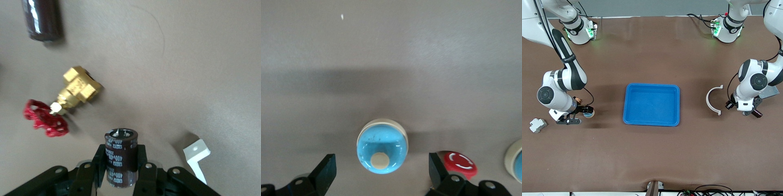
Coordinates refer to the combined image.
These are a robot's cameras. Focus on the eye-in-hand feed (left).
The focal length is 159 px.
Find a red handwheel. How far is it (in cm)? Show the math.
Position in the image: (44, 120)
Edges: (25, 105), (64, 134)
Size in the image = √((64 - 25)² + (134 - 105)²) = 49 px
Real size ≈ 4.8 cm
Distance = focal length · real size / size in the image = 159 · 4.8 / 49 = 15.6 cm
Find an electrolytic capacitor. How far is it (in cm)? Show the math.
Position in the image: (120, 156)
Edges: (121, 128), (121, 187)
Size in the image = 187 - 128 = 59 px
Real size ≈ 5.1 cm
Distance = focal length · real size / size in the image = 159 · 5.1 / 59 = 13.7 cm
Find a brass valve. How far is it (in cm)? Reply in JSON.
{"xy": [78, 90], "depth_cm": 16.5}
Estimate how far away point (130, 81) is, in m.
0.182
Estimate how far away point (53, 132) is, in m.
0.157
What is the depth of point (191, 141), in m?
0.185
